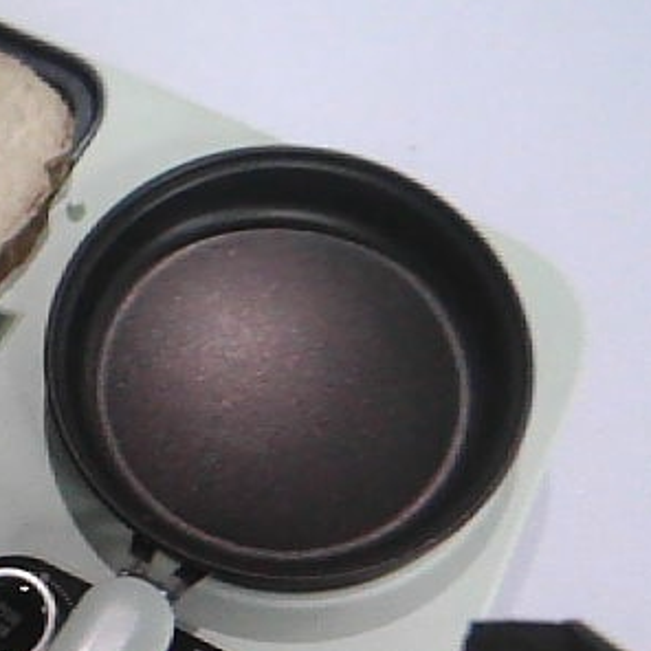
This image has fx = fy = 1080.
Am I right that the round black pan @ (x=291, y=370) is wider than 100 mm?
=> Yes.
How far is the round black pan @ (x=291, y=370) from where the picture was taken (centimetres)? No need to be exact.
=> Looks like 38 cm.
